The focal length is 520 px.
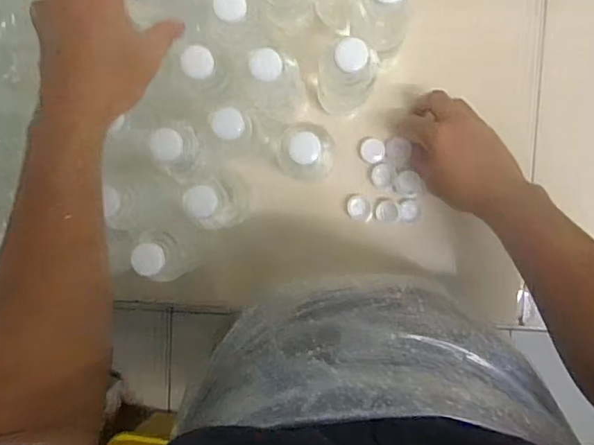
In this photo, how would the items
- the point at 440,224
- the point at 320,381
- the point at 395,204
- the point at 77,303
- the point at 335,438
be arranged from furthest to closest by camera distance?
the point at 440,224, the point at 395,204, the point at 77,303, the point at 320,381, the point at 335,438

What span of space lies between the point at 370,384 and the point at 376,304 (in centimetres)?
8.1

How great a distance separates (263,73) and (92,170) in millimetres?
160

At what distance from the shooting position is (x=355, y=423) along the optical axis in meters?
0.29

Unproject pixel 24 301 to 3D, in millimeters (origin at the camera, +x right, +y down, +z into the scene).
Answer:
(-183, 53, 345)

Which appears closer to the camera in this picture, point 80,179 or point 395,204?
point 80,179

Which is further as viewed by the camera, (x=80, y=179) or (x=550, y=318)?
(x=550, y=318)

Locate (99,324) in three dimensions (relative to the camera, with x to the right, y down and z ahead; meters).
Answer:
(-0.143, 0.073, 0.374)

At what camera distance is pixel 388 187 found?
0.61 m

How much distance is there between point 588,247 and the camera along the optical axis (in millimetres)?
444

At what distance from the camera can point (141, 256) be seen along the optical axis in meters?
0.45

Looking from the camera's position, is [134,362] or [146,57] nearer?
[146,57]

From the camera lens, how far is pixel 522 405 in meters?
0.34

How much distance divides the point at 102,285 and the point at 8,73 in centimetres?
22.7

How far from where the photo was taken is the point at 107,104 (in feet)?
1.20

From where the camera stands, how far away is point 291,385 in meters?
0.33

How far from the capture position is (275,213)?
63.7 centimetres

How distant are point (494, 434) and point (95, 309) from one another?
0.27 metres

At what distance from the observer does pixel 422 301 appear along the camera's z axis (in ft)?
1.30

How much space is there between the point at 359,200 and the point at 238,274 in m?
0.17

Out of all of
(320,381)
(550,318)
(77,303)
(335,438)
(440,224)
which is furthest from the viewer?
(440,224)

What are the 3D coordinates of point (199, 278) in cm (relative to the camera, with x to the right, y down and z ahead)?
(-11.6, 6.7, 62.0)

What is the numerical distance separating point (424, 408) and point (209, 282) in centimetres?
37.6
